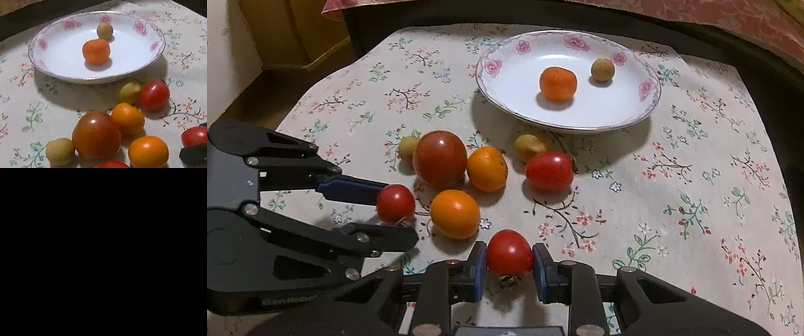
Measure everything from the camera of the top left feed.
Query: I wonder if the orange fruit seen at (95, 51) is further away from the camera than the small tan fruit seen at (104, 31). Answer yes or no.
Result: no
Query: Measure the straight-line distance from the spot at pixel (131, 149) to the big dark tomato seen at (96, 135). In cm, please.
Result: roughly 3.0 cm
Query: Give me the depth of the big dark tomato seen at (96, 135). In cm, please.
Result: roughly 16.5 cm
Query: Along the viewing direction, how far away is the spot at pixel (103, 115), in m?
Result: roughly 0.176 m
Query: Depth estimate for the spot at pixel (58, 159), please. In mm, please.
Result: roughly 170 mm
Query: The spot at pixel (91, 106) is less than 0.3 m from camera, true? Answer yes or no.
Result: yes
